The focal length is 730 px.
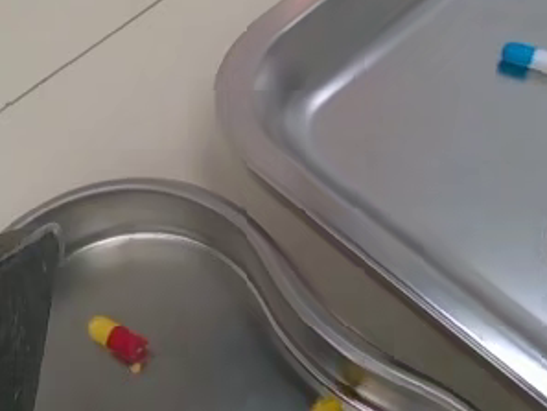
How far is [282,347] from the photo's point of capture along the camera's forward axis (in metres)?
0.207

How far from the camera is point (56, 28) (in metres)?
0.290

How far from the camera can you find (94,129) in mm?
258

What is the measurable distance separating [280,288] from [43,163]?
0.347ft

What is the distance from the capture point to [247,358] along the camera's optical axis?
0.206 m

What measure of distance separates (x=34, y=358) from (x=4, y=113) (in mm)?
196

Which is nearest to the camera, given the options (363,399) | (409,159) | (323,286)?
(363,399)

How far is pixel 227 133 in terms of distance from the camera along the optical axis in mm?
223

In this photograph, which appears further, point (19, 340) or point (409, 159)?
point (409, 159)

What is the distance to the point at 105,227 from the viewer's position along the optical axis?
223 millimetres

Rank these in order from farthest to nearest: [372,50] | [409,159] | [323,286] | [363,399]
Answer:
[372,50] → [409,159] → [323,286] → [363,399]

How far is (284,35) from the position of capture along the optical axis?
24.4cm

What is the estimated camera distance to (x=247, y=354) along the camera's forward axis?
8.14 inches

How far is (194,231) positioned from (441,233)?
75 millimetres

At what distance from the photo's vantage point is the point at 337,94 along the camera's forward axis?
0.844 ft

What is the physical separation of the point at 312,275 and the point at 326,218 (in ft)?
0.080

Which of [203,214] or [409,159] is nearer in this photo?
[203,214]

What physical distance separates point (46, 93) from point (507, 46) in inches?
6.65

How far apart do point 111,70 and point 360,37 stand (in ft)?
0.309

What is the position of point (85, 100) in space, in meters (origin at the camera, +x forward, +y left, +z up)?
(0.266, 0.069, 0.039)

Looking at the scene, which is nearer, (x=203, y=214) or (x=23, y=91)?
(x=203, y=214)

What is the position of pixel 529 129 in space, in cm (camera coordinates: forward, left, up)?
(24.5, -8.5, 2.5)

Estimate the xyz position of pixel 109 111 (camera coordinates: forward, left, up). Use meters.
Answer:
(0.262, 0.060, 0.034)
